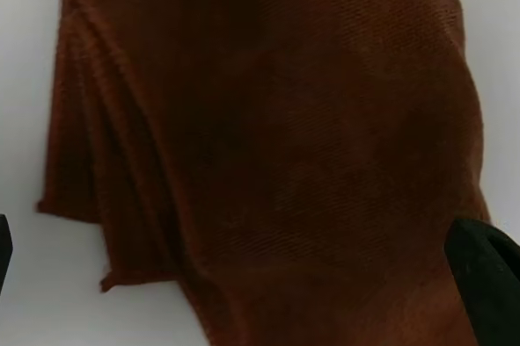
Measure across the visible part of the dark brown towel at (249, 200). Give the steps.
Actual size ≈ 15.5 cm
Edge pixels: (39, 205), (481, 196)
Size in the image = √((481 - 39)² + (205 - 196)²) = 442 px
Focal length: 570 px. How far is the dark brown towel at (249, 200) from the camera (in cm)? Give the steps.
Depth = focal length × actual size / size in the image = 570 × 15.5 / 442 = 20.0 cm
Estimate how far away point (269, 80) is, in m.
0.19
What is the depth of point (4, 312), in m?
0.21
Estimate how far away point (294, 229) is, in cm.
19.6
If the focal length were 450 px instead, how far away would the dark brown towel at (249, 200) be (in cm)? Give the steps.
Depth = focal length × actual size / size in the image = 450 × 15.5 / 442 = 15.8 cm
